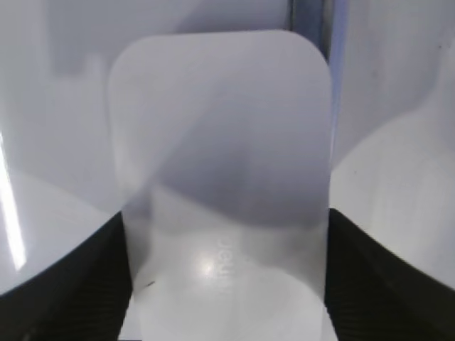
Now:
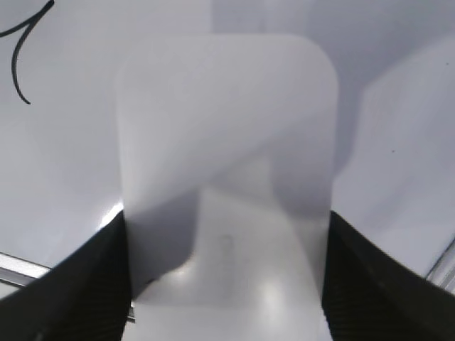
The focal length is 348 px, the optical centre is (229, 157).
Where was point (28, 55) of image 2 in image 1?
out of view
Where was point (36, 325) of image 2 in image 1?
on the gripper
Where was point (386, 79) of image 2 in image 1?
out of view
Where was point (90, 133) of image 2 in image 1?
out of view
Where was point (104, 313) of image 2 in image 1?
on the gripper
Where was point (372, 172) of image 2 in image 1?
[116, 47]
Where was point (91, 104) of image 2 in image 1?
out of view
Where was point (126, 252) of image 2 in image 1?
on the gripper
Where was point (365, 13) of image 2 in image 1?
out of view
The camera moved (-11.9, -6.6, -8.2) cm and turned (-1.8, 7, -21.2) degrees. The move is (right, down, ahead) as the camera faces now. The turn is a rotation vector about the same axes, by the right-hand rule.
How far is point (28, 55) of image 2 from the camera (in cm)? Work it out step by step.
Same point in image 1: out of view, so can't triangulate
Depth by eye: about 16.6 cm
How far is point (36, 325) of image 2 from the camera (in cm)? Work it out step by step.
Same point in image 1: it moves with the camera, so can't triangulate
Depth by eye: about 6.1 cm
